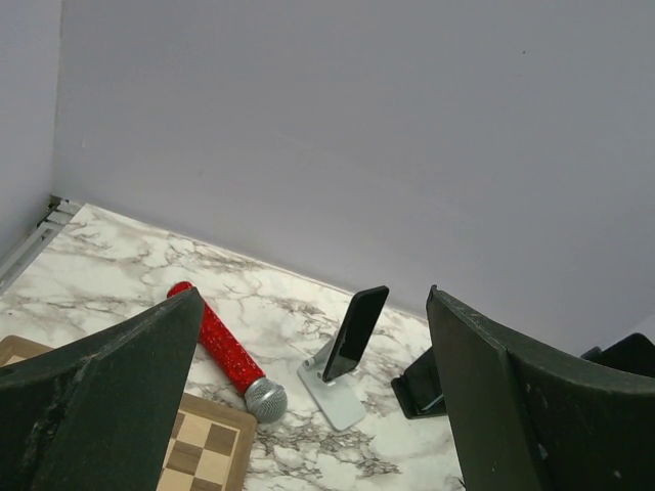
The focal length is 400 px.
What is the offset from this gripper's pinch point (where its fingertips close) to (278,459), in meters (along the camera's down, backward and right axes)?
(0.237, -0.336, -0.056)

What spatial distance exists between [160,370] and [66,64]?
60.6 cm

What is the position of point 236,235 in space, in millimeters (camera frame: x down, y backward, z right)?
(-26, -722, -168)

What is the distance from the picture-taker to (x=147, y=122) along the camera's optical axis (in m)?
0.597

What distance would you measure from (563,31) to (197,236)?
2.116ft

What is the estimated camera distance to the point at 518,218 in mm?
714

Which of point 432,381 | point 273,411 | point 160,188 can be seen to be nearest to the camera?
point 273,411

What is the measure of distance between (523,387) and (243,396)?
500 mm

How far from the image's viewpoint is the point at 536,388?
7.2cm

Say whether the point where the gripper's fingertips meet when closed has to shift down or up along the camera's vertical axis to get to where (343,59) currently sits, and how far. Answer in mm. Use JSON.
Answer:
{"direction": "up", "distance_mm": 283}

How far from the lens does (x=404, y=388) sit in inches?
25.91

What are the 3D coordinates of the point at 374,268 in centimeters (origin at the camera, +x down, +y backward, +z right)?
(3.5, -77.7, 8.5)

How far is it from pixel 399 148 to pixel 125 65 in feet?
1.354

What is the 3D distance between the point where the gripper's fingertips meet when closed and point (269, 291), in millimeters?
561

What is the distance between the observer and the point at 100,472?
0.281 ft

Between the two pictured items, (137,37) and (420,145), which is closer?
(137,37)

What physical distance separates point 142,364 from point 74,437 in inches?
1.11

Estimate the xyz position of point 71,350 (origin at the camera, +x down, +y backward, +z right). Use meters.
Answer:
(0.023, -0.091, -0.059)

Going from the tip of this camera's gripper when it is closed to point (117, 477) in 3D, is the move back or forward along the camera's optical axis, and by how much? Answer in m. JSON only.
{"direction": "back", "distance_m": 0.057}

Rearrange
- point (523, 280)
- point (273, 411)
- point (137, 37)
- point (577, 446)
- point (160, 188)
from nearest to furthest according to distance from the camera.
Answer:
point (577, 446) < point (273, 411) < point (137, 37) < point (160, 188) < point (523, 280)

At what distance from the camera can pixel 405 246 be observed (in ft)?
2.448

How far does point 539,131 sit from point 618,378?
651mm

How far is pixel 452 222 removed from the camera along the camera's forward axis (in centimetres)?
71.7

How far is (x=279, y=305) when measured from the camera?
0.683m

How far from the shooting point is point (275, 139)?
2.027 ft

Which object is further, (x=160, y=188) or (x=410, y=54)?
(x=160, y=188)

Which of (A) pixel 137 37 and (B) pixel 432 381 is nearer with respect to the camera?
(A) pixel 137 37
